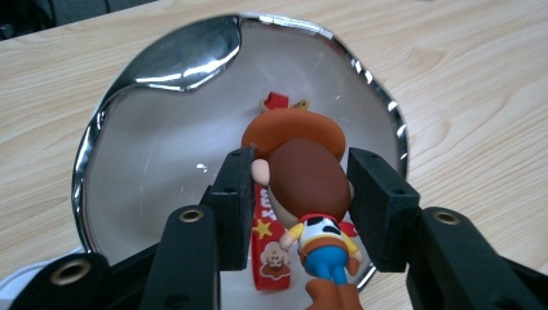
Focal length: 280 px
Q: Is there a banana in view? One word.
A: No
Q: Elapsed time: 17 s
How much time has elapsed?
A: 17 seconds
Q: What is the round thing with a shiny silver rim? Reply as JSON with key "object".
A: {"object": "bowl"}
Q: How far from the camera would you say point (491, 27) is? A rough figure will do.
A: 270 millimetres
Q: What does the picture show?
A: A black gripper is around a toy cowboy figure with a brown hat and a red strap, over a shiny-rimmed dish on a light wooden table.
